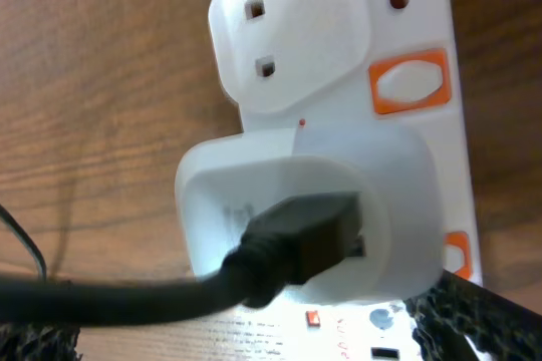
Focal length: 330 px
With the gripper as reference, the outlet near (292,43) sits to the right.
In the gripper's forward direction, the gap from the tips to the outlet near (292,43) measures 37 mm.
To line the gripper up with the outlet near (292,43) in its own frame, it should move 19 mm right and 68 mm up.
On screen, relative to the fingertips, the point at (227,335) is lower.
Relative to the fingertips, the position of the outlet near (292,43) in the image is higher.
